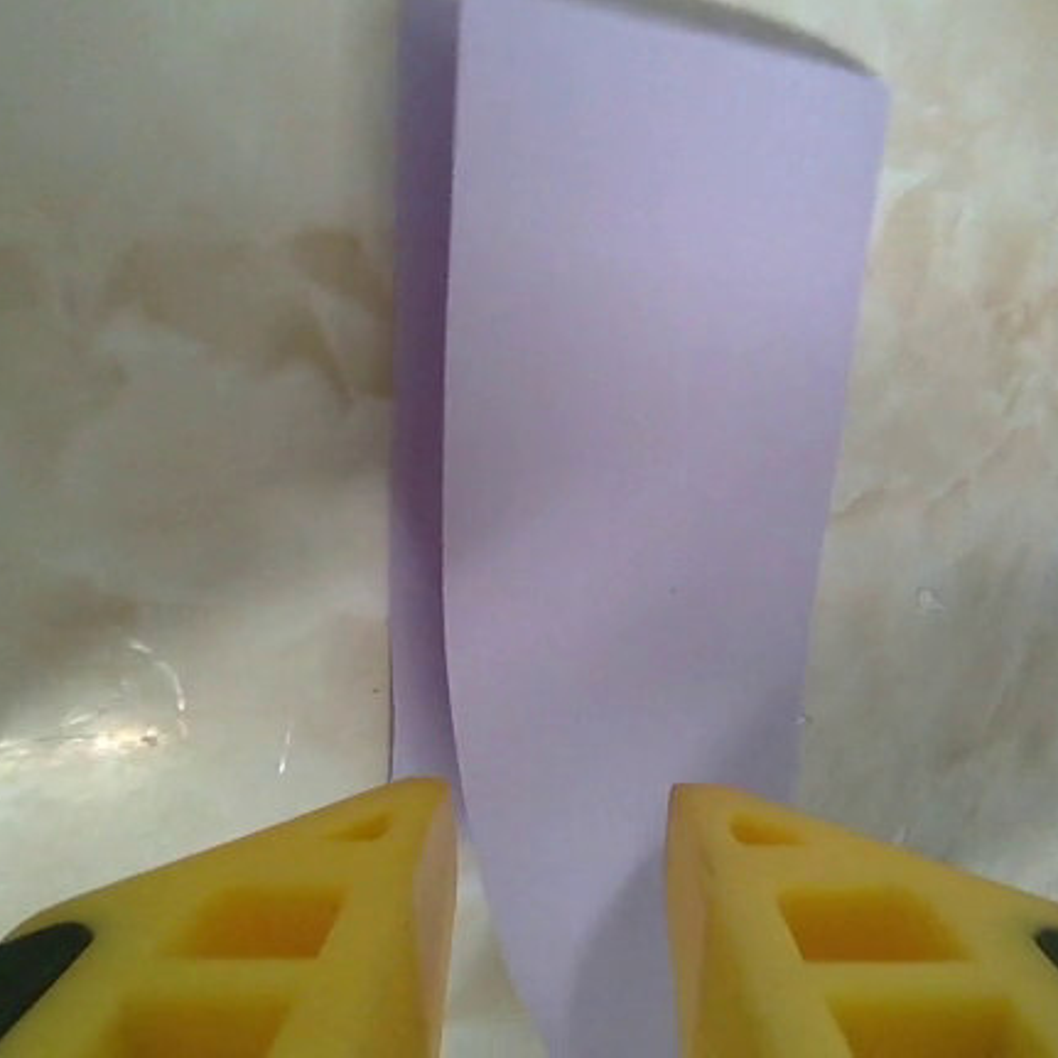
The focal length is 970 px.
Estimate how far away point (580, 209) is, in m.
0.131
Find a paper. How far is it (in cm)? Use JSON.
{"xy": [664, 180], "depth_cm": 14.0}
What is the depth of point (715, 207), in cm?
14.8
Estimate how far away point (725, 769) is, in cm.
19.0
